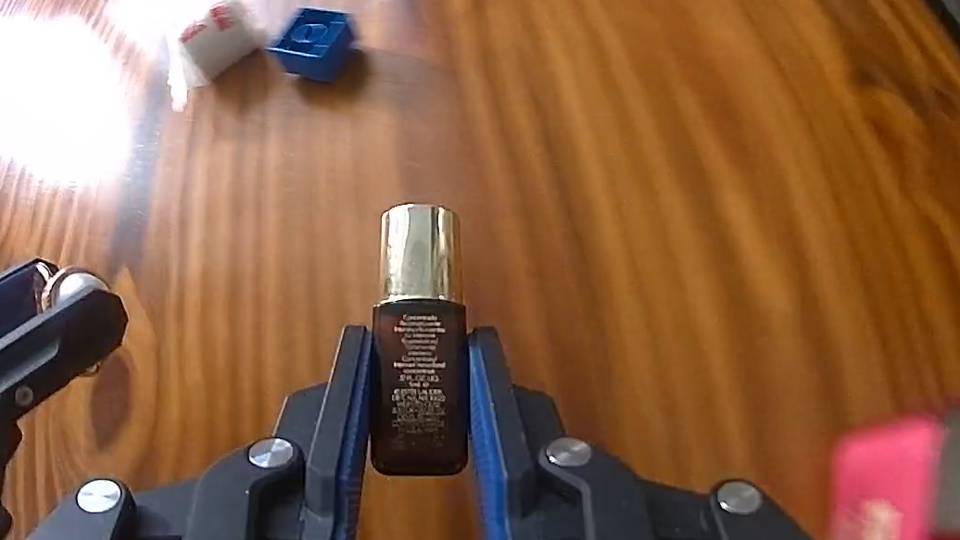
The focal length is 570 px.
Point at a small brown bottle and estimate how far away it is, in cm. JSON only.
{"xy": [419, 329], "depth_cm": 11.3}
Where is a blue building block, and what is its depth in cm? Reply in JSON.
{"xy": [316, 44], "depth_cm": 27.1}
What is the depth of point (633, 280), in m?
0.197
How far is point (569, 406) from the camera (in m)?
0.182
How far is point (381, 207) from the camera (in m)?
0.239
